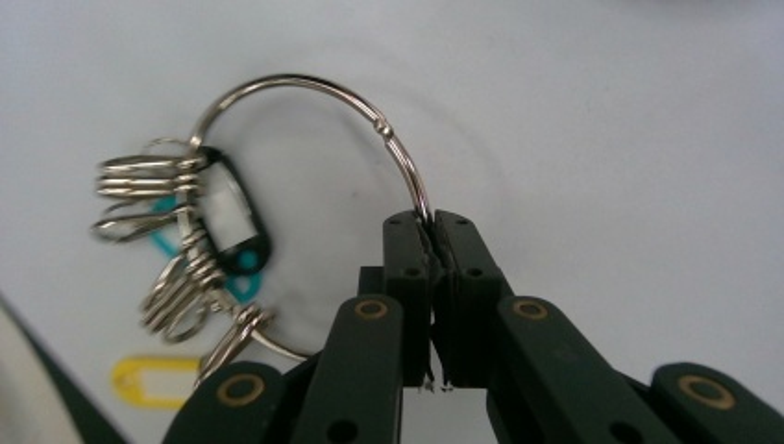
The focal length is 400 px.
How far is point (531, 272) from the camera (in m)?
0.135
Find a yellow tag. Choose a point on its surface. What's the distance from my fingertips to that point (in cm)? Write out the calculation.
Where the fingertips would meet: at (423, 245), depth ≈ 11.2 cm
Yellow tag: at (154, 380), depth ≈ 15.4 cm
Ahead = object depth − fingertip depth = 15.4 − 11.2 = 4.2 cm
Right of the fingertips ≈ -10.0 cm
Down from the fingertips ≈ 5.5 cm
Straight-line distance = √(ahead² + right² + down²) = √(4.2² + (-10.0)² + 5.5²) = 12.2 cm
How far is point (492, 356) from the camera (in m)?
0.076
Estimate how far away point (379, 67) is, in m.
0.129
